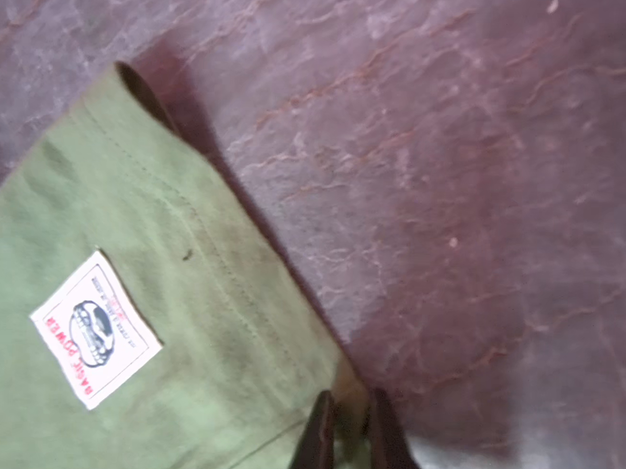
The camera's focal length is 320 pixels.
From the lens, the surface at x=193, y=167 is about 0.108 m away.
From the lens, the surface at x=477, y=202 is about 0.085 m away.
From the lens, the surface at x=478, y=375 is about 0.087 m away.
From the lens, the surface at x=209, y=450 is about 0.109 m away.
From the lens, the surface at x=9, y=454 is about 0.138 m away.
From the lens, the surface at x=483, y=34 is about 0.082 m away.
